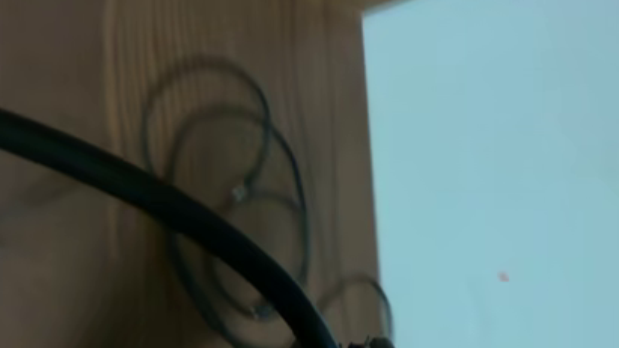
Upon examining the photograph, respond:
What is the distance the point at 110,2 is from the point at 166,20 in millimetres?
50

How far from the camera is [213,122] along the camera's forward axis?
0.469 metres

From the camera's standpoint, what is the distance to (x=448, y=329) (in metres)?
0.577

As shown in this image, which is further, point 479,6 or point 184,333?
point 479,6

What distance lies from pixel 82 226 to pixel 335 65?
361 millimetres

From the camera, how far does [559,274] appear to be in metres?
0.496

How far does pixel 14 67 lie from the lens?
0.351 m

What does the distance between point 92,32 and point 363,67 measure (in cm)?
36.1

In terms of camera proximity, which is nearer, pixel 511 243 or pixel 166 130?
pixel 166 130

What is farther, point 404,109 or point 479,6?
point 404,109

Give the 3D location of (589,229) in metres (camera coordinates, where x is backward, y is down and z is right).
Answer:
(-0.479, 0.057, 0.287)

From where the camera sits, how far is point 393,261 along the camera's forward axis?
63.2cm

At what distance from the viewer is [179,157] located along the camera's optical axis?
1.440ft

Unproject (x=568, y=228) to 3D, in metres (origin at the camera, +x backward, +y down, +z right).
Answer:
(-0.492, 0.057, 0.271)

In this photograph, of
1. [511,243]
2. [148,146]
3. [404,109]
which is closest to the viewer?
[148,146]

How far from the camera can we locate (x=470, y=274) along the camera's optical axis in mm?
561

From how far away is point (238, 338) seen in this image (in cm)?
46.3

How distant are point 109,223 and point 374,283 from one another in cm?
35.5

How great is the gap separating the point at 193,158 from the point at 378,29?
33.7cm

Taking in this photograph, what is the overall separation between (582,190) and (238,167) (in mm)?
350

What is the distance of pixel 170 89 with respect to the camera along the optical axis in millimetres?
440

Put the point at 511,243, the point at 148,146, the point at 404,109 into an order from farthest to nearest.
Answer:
the point at 404,109 > the point at 511,243 > the point at 148,146

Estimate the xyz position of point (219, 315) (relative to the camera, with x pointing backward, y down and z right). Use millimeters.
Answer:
(-449, 130, -82)
